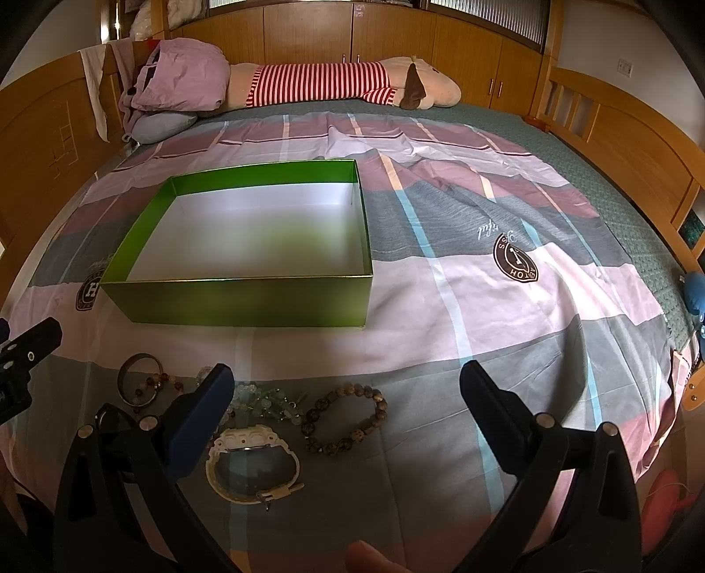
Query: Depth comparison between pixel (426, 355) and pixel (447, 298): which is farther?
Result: Pixel (447, 298).
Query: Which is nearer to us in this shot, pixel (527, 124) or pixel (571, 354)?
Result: Pixel (571, 354).
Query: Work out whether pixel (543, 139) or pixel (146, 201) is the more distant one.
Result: Pixel (543, 139).
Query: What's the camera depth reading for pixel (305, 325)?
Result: Around 254 mm.
